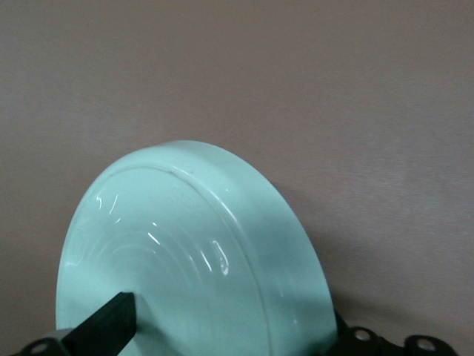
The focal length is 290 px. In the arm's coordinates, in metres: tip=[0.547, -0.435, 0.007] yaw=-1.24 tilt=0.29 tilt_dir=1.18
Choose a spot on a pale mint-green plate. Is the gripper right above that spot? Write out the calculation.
Pale mint-green plate: pixel (180, 226)
Going straight down, the gripper lands at: (221, 289)
Gap right in the image ~ -0.001 m
Gap up in the image ~ 0.040 m
Image right, in the arm's axes = (cos(yaw), sin(yaw)) = (cos(-1.24), sin(-1.24)) = (0.325, -0.946)
Image up, in the arm's axes = (-sin(yaw), cos(yaw)) = (0.946, 0.325)
Move = gap right * image right + gap up * image up = -0.001 * (0.325, -0.946) + 0.040 * (0.946, 0.325) = (0.038, 0.014) m
Target = tip + move = (0.547, -0.435) + (0.038, 0.014) = (0.585, -0.421) m
Distance to move = sqrt(0.038**2 + 0.014**2) = 0.040 m
Lined up (within 0.02 m)? 0.040 >= 0.02, so no
